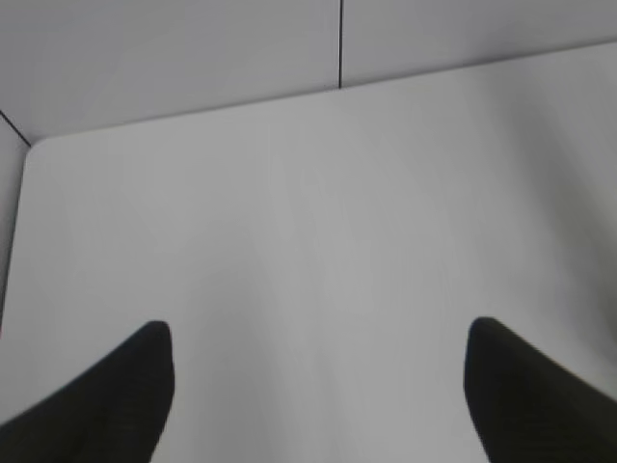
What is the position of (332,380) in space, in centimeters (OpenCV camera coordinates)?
(2.2, 15.2, 44.0)

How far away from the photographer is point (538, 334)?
449mm

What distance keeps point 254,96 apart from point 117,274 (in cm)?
27.6

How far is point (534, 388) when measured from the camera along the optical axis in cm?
8.7

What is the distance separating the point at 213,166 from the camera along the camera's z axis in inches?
22.71

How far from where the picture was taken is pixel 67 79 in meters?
0.543

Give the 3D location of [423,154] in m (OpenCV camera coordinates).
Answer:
(0.137, -0.072, 0.563)

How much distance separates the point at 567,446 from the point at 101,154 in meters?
0.612

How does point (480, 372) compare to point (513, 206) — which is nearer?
point (480, 372)

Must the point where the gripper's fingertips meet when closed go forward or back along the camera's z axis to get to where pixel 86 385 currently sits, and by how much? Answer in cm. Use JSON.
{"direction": "back", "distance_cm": 3.2}

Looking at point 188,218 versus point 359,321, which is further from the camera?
point 188,218

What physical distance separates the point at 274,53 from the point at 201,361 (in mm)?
352

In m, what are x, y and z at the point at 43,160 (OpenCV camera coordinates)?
(-0.332, -0.069, 0.600)

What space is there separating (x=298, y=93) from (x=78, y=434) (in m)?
0.582

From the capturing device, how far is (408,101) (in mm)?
608

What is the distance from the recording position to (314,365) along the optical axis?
448 mm

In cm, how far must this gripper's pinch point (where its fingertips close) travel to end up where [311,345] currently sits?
34.9

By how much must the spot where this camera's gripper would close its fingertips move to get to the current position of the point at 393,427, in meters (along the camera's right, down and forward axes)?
(0.072, 0.149, 0.296)

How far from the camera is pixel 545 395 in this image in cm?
8.4

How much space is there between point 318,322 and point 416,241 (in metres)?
0.137

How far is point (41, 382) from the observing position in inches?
18.02

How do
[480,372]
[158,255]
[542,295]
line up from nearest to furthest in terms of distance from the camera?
[480,372] → [542,295] → [158,255]

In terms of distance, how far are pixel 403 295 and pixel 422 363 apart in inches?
2.64

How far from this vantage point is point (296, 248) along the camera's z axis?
512 mm

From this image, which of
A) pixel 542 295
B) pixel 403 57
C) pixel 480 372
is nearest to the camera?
pixel 480 372

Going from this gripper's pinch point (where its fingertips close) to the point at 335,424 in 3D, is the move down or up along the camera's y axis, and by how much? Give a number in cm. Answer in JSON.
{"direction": "down", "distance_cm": 14.9}

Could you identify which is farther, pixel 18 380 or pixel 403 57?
pixel 403 57
